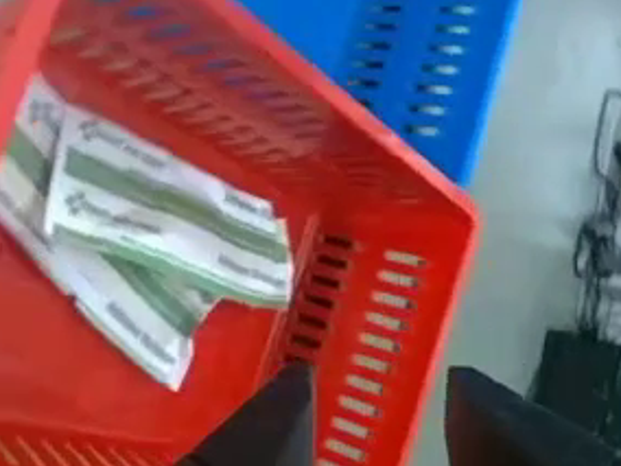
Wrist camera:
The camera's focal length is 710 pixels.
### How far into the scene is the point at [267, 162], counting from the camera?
21.1 cm

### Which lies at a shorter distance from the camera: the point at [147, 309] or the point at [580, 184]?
the point at [147, 309]

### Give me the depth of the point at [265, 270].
20.6 cm

